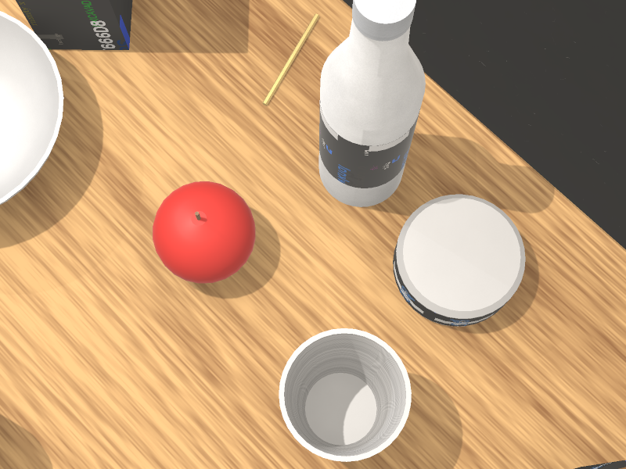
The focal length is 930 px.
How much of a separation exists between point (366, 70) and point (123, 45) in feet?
0.86

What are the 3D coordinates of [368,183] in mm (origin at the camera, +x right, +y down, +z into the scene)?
(36, -33, 605)

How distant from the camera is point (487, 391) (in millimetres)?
617

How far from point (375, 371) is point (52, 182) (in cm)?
26.6

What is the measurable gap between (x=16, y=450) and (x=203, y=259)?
0.581 feet

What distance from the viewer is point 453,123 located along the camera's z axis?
67.1 cm

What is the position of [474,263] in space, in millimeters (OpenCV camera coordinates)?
(105, 19, 605)

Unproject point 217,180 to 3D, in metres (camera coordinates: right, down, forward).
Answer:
(-0.068, -0.038, 0.659)

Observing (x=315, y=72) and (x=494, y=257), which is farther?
(x=315, y=72)

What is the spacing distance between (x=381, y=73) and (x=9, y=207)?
30.8 centimetres

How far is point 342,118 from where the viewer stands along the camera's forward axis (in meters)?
0.52

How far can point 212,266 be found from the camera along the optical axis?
59.1 cm

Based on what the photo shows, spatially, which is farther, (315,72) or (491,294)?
(315,72)

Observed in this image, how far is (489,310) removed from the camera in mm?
599

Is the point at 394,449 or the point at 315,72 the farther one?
the point at 315,72

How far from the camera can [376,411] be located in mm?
608

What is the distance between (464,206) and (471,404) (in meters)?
0.13

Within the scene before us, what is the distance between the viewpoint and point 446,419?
612 millimetres

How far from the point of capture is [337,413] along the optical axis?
609mm

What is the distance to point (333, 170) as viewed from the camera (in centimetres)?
60.6

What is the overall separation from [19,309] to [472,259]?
30.7cm
